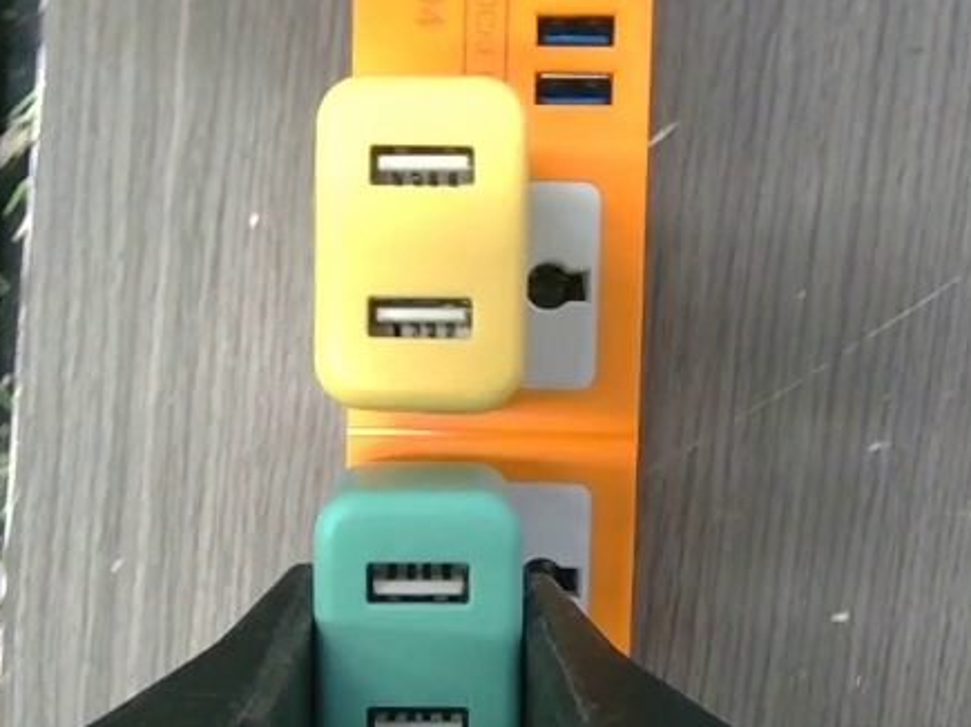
In screen terms, is the teal plug at x=418, y=583 up or down from the yellow plug at x=418, y=349? down
Does the yellow plug at x=418, y=349 measure wider than 4 cm? (yes/no) no
